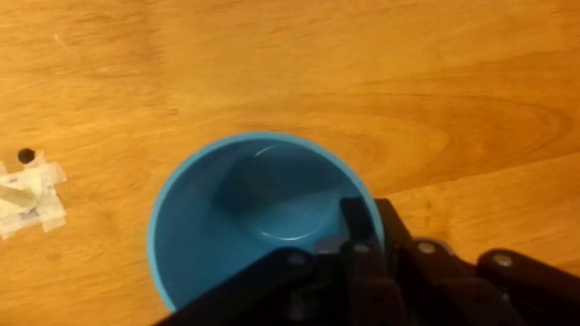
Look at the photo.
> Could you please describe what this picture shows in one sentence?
A black gripper is at the rim of a blue cup on a wooden surface, with a pale object and some whitish tape at the left edge.
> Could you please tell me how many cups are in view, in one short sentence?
There is one cup in view.
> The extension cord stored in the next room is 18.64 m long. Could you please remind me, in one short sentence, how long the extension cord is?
The extension cord is 18.64 m long.
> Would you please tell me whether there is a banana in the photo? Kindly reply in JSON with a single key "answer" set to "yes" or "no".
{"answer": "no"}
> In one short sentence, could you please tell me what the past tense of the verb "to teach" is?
The past tense of "to teach" is "taught".
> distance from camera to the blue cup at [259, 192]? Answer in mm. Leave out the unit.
229
